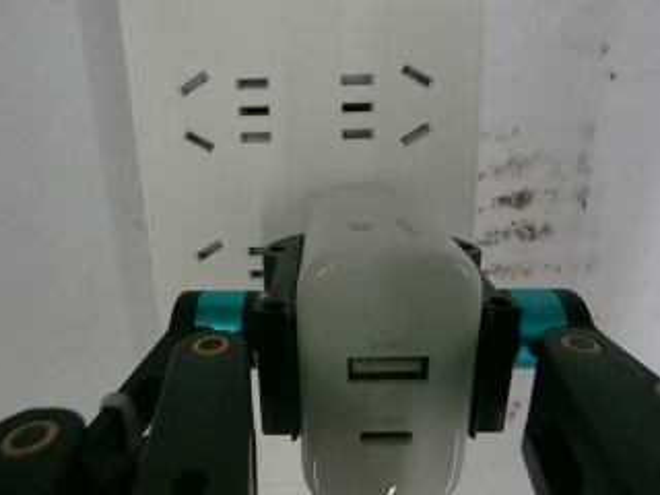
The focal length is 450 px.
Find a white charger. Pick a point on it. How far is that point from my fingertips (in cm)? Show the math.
Where the fingertips would meet: at (356, 273), depth: about 11.2 cm
White charger: at (390, 289), depth: about 7.2 cm
Ahead = object depth - fingertip depth = 7.2 - 11.2 = -4.0 cm
Right of the fingertips: about 0.2 cm
Down from the fingertips: about 0.0 cm
Total distance = sqrt(ahead^2 + right^2 + down^2) = sqrt((-4.0)^2 + 0.2^2 + 0.0^2) = 4.0 cm
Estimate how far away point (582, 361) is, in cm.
6.6
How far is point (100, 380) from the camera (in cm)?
16.3
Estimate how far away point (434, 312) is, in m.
0.074
